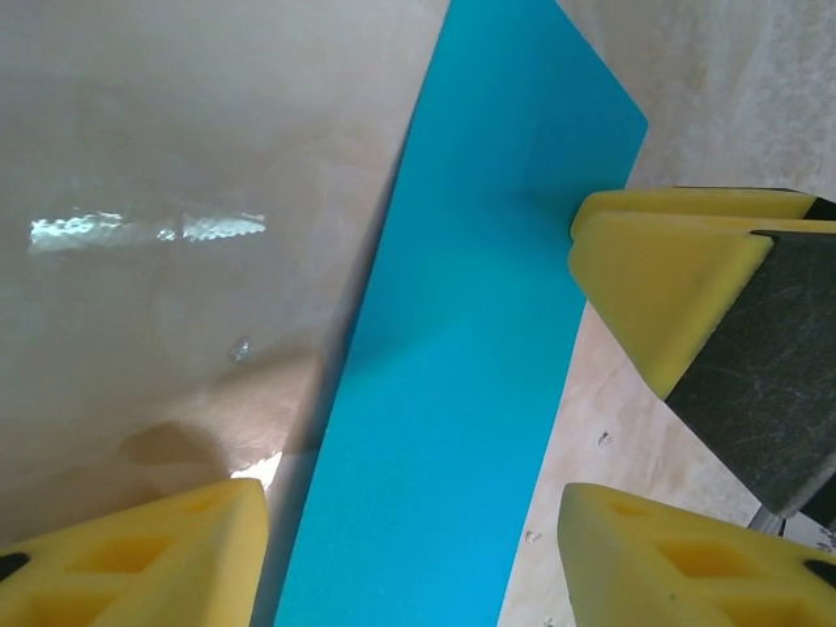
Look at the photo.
the paper @ (476,327) left or right of hand ... right
tool tip to the paper @ (476,327) along axis (cm) ... 5.4
